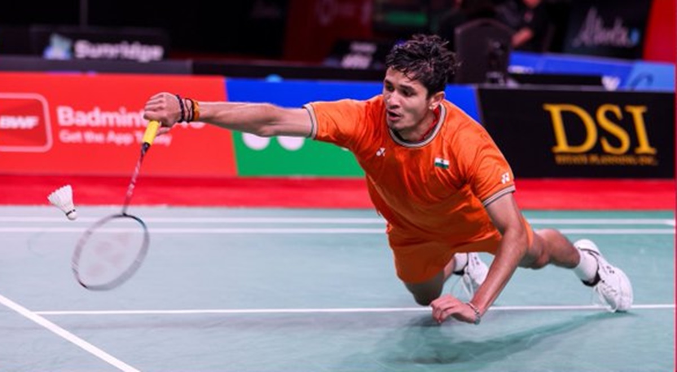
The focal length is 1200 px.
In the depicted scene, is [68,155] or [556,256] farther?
[68,155]

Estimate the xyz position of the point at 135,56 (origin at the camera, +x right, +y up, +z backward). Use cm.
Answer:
(-303, 194, -1780)

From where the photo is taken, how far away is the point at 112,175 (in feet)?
34.2

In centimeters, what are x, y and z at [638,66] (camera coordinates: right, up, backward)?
(411, 163, -1638)

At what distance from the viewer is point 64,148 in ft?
33.9

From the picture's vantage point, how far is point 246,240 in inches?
320

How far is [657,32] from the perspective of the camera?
58.9 feet

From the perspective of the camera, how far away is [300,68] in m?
14.1

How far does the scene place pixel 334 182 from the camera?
430 inches

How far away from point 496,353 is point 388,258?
7.21 ft

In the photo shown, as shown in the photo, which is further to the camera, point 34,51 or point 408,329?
point 34,51

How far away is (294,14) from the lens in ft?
85.8

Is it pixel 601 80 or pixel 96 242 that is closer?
pixel 96 242

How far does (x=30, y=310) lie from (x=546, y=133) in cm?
623

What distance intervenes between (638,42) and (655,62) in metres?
0.84

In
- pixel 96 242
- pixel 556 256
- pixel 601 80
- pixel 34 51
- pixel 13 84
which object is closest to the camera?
pixel 556 256

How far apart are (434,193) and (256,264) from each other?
7.50ft

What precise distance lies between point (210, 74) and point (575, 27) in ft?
29.2

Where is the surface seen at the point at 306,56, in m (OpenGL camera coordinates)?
(-0.67, 2.71, -25.03)

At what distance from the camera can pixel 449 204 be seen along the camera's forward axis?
553 cm

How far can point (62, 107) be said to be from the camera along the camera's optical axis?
407 inches

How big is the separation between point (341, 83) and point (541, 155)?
2.00 m

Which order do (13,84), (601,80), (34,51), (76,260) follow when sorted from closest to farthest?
(76,260), (13,84), (601,80), (34,51)
